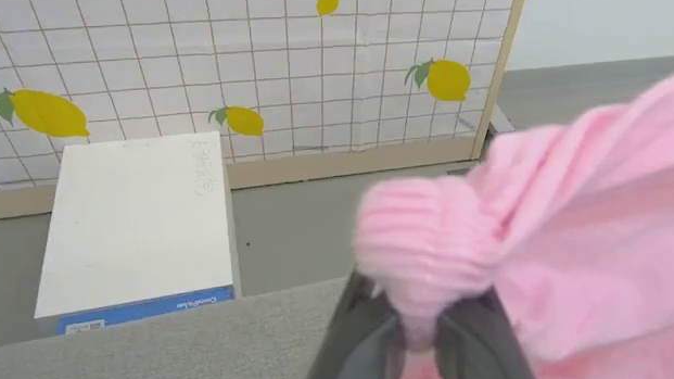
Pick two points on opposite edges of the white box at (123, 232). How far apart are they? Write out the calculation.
Actual size ≈ 23.1 cm
Opposite edges: (47, 241), (232, 221)
Size in the image = √((232 - 47)² + (241 - 221)²) = 186 px
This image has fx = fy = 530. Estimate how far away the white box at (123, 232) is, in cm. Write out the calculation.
Distance from the camera = focal length × actual size / size in the image = 530 × 23.1 / 186 = 65.8 cm
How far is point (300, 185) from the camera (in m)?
0.97
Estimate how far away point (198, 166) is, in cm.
77.6
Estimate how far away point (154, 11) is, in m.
0.67
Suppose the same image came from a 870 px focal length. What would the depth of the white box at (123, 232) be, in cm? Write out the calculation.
Distance from the camera = focal length × actual size / size in the image = 870 × 23.1 / 186 = 108.0 cm
